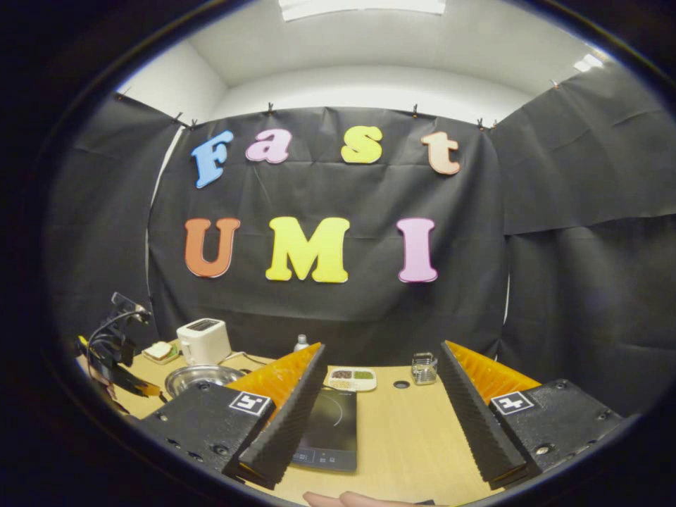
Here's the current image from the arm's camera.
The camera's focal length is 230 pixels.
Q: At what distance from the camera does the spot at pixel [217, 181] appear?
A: The range from the camera to the spot at pixel [217, 181] is 0.997 m.
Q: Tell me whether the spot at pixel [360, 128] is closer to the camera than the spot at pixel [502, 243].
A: no
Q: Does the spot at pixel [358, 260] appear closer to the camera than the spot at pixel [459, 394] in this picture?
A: no
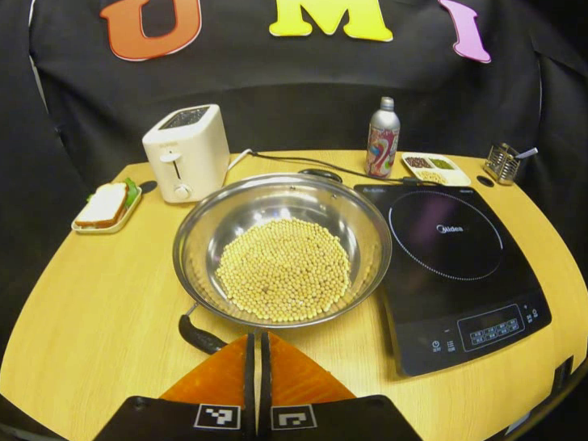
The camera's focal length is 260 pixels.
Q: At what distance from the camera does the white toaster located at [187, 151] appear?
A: The range from the camera to the white toaster located at [187, 151] is 0.387 m.
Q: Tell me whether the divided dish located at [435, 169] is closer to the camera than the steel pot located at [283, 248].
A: no
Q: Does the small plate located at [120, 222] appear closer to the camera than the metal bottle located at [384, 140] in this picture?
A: yes
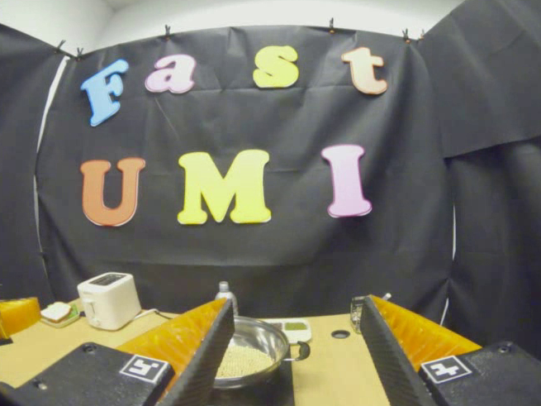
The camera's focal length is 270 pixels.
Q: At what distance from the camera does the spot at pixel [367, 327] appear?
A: The range from the camera to the spot at pixel [367, 327] is 0.122 m.
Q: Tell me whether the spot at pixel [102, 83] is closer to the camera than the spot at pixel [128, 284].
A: no
